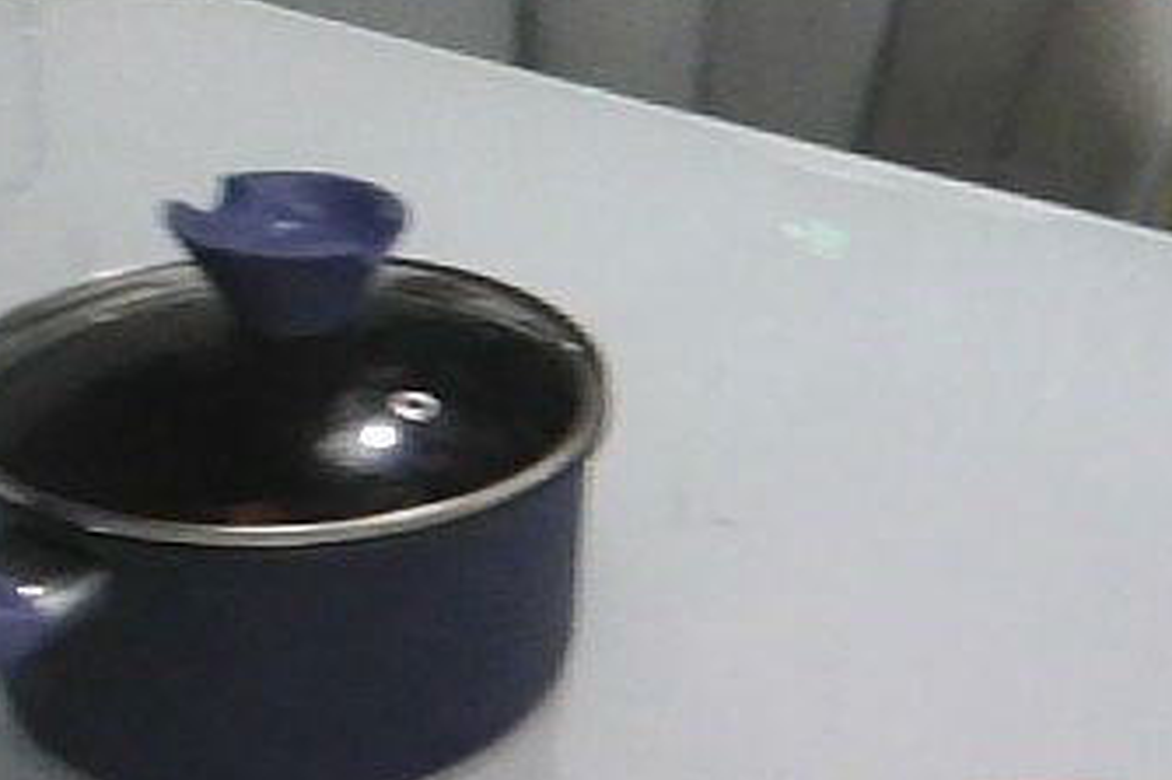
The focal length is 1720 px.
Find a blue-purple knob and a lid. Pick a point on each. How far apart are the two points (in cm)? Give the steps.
Blue-purple knob: at (292, 243), depth ≈ 43.4 cm
Lid: at (89, 442), depth ≈ 43.1 cm
Difference across the image ≈ 7.0 cm
Depth difference = 43.4 - 43.1 = 0.3 cm
Straight-line distance = √(difference across the image² + depth difference²) = √(7.0² + 0.3²) = 7.0 cm
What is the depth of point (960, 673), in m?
0.531
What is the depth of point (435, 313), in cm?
51.5
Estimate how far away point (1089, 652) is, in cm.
54.9
